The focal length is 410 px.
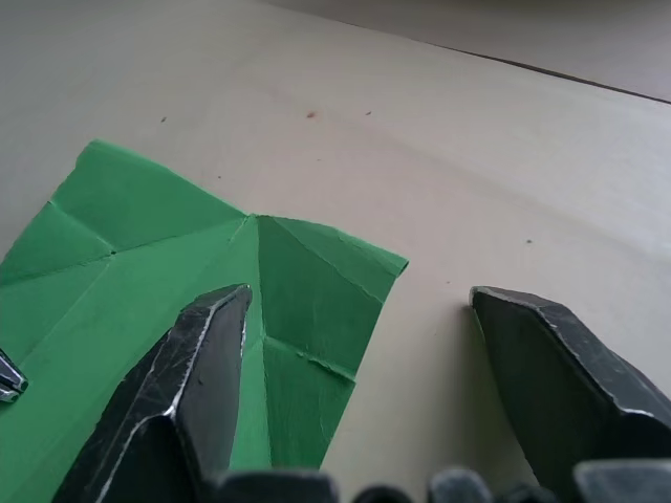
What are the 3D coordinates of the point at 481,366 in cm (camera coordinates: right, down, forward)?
(3.5, 2.8, 9.8)

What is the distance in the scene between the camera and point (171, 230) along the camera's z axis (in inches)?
5.54

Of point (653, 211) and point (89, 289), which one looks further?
point (89, 289)

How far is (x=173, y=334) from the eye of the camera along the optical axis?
7.3cm

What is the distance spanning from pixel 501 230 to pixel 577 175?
3.0 cm

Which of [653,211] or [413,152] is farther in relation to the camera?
[413,152]

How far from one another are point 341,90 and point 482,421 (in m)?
0.13

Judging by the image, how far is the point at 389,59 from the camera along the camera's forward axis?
0.572ft

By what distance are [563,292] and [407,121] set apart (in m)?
0.08

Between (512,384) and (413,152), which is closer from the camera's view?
(512,384)

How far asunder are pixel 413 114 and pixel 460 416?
0.349 ft

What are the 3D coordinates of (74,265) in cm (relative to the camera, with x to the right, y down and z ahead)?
(-8.7, 0.6, 13.5)

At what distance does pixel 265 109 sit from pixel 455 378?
0.427 ft

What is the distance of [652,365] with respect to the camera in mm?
88

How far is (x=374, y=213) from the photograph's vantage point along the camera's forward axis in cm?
12.9

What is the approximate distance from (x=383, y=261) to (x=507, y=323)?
0.129 ft

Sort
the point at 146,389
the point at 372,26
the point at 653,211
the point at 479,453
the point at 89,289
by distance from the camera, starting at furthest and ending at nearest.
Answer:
the point at 372,26
the point at 89,289
the point at 653,211
the point at 479,453
the point at 146,389

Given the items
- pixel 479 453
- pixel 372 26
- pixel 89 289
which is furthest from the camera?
pixel 372 26

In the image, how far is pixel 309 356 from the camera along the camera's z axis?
106 millimetres

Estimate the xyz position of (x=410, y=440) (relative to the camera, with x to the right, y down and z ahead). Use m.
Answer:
(0.016, 0.043, 0.091)

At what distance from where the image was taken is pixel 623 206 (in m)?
0.11

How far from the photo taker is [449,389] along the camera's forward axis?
96 mm

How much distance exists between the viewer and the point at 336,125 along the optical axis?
15.8 cm
